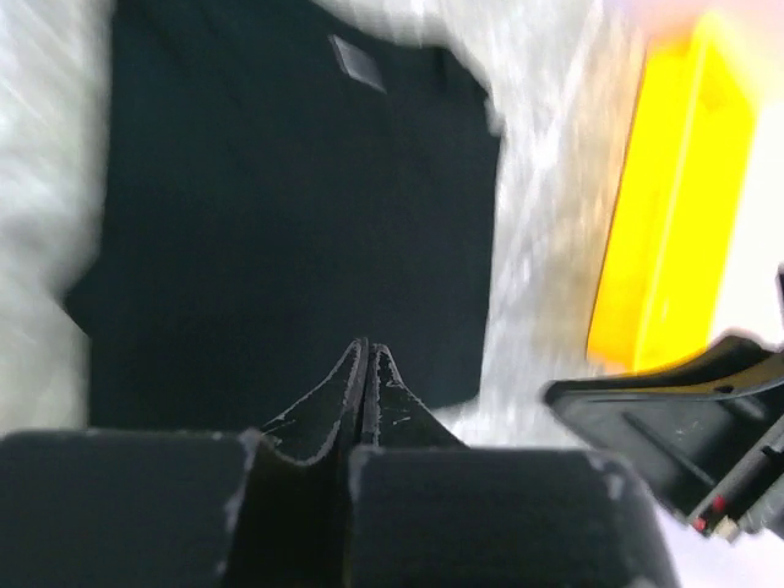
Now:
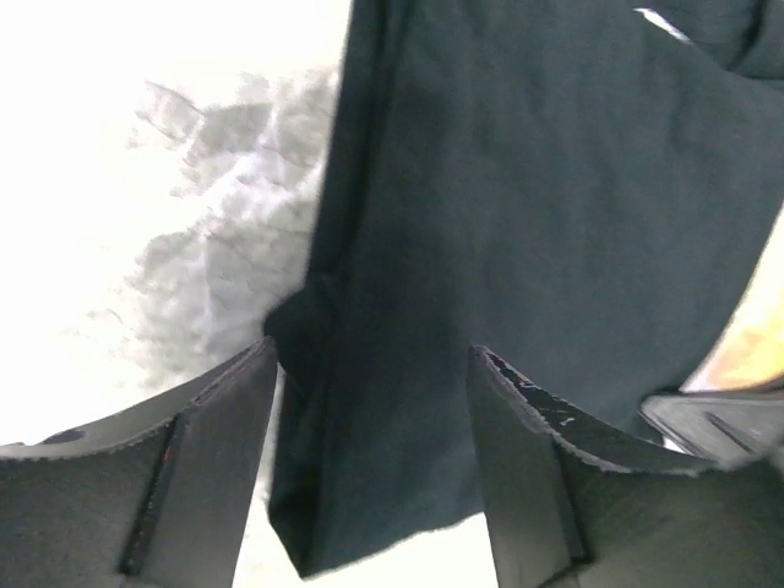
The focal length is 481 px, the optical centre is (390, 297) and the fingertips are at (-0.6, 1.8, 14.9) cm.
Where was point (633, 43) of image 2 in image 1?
[334, 80]
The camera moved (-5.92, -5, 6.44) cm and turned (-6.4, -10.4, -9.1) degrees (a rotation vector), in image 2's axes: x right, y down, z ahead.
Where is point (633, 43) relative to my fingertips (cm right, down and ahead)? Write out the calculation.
In image 1: (334, 80)
Lens distortion: small
Without the rotation = (334, 80) rotated by (6.4, 10.4, 9.1) degrees = (462, 12)
Disparity in x = 462 - 633 = -171 px
Pixels from centre = 462 - 390 = 72 px
Depth = (focal length * move right - pixels from centre * move ahead) / disparity = (481 * (-5.92) - 72 * 6.44) / (-171) = (-2847.52 - 463.68) / (-171) = -3311.2 / (-171) = 19.4 cm
Right of the camera ~ 10.0 cm
Down from the camera ~ -10.4 cm
Offset = (right, down, depth) - fingertips = (10.0, -10.4, 19.4) - (-0.6, 1.8, 14.9) = (10.6, -12.2, 4.5) cm
Between the fingers? no
